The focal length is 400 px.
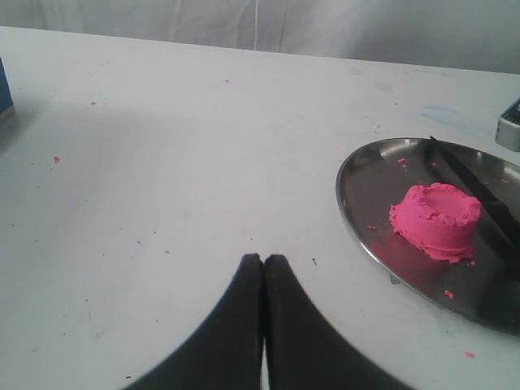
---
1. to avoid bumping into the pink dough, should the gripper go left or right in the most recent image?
Left.
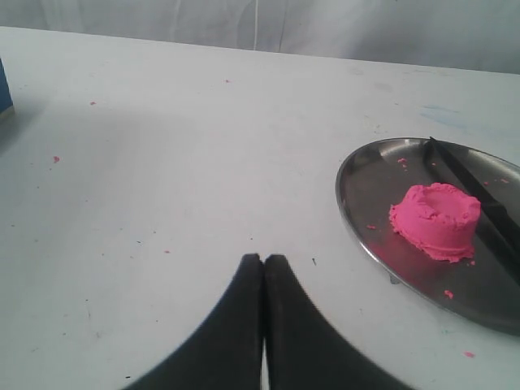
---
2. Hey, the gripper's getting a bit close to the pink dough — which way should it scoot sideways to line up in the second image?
Right.
